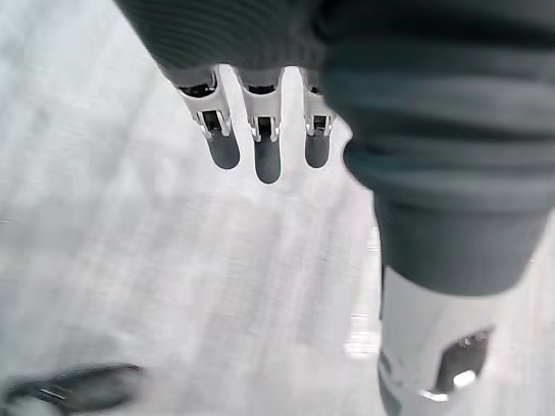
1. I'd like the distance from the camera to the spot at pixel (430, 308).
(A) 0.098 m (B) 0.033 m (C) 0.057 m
(C) 0.057 m
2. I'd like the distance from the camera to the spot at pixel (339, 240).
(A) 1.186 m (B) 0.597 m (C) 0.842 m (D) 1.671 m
(B) 0.597 m
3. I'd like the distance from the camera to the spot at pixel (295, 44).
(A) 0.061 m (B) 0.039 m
(A) 0.061 m
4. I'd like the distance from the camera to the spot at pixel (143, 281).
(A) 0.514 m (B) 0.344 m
(A) 0.514 m
